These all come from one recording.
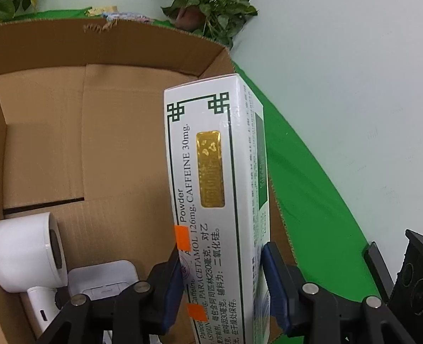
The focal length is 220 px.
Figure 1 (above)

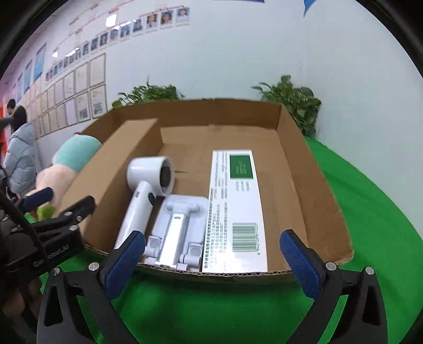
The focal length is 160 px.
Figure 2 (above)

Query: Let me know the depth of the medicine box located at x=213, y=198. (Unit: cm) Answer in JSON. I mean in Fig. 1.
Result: {"answer_cm": 9.1}
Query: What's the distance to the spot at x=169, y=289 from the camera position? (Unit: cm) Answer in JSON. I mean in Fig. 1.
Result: {"answer_cm": 7.9}
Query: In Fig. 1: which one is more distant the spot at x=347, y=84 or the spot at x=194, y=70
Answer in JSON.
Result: {"answer": "spot at x=347, y=84"}
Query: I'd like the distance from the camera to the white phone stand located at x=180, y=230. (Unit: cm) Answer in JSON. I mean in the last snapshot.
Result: {"answer_cm": 18.3}
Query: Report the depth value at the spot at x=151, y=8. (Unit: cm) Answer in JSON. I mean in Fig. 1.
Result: {"answer_cm": 85.5}
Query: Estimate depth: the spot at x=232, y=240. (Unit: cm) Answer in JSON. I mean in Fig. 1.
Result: {"answer_cm": 9.0}
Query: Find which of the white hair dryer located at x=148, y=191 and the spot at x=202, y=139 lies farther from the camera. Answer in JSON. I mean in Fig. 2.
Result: {"answer": "spot at x=202, y=139"}
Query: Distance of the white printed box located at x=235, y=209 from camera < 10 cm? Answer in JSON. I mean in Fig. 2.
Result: {"answer": false}
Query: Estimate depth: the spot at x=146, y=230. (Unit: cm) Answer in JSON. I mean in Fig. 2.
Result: {"answer_cm": 20.1}
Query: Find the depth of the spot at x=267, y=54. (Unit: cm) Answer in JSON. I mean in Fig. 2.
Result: {"answer_cm": 87.8}
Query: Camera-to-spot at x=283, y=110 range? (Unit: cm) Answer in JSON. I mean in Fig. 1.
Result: {"answer_cm": 72.7}
